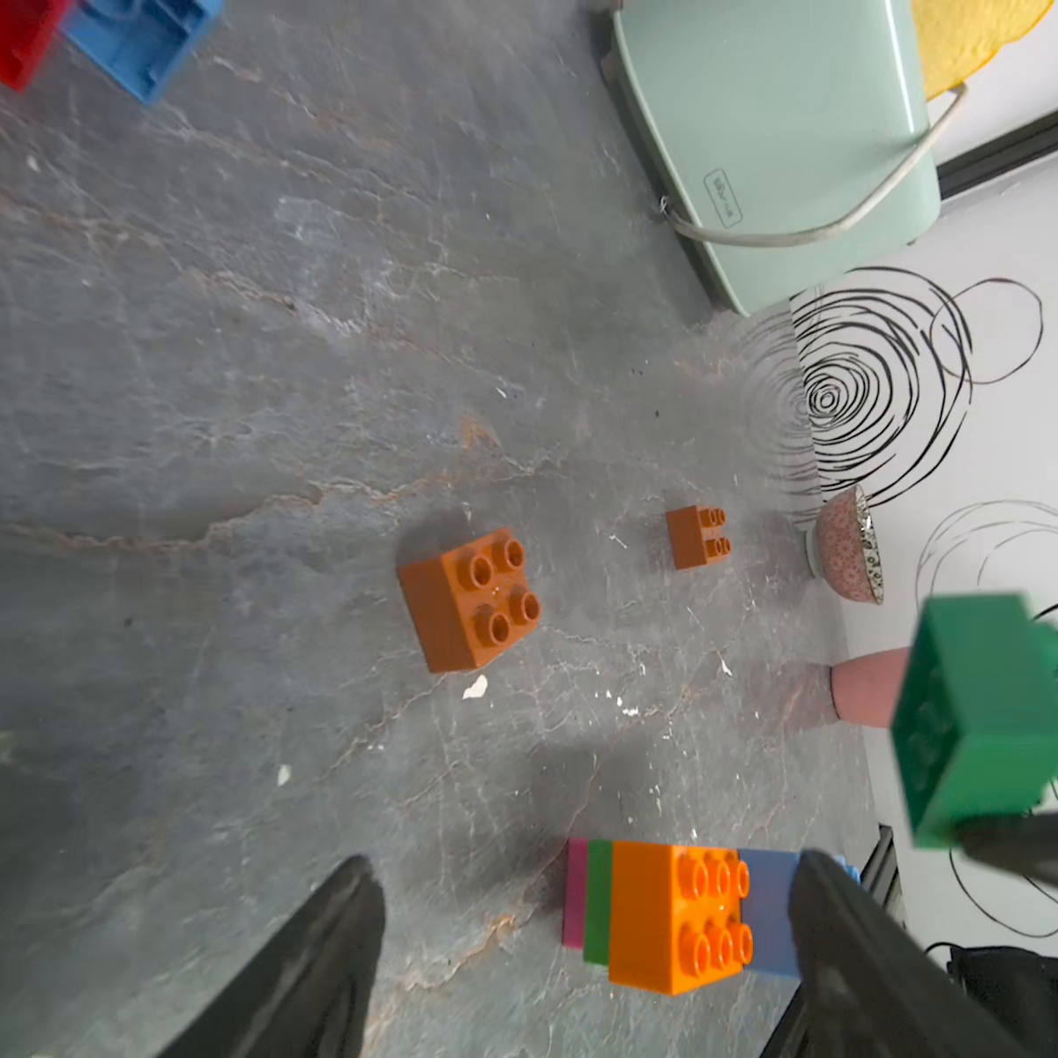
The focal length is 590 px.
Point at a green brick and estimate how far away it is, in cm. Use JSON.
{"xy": [991, 725], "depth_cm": 11.0}
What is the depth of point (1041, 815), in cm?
13.0
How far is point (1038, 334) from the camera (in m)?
0.68
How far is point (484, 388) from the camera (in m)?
0.22
